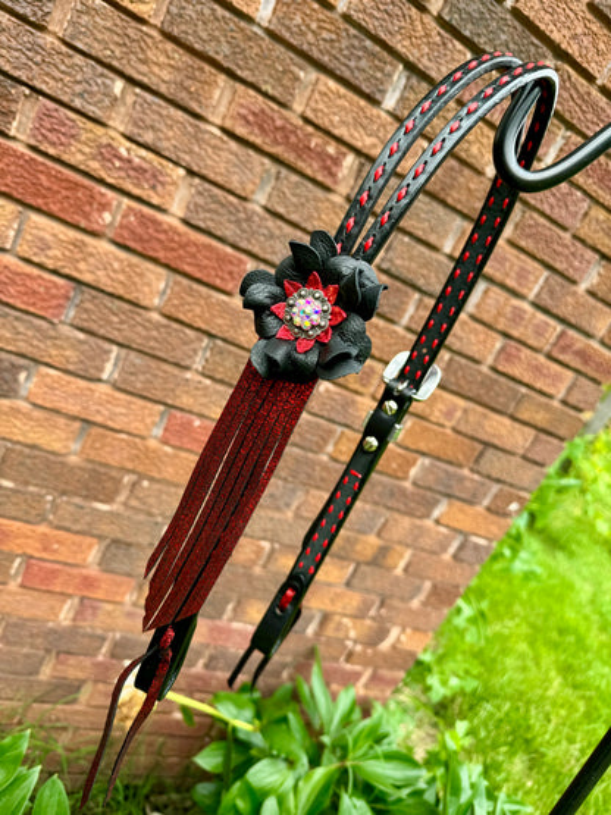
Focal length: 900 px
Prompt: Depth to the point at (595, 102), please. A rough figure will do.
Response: ~36 inches.

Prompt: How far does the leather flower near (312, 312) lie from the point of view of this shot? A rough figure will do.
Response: ~23 inches.

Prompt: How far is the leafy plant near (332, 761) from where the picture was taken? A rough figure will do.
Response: ~43 inches.

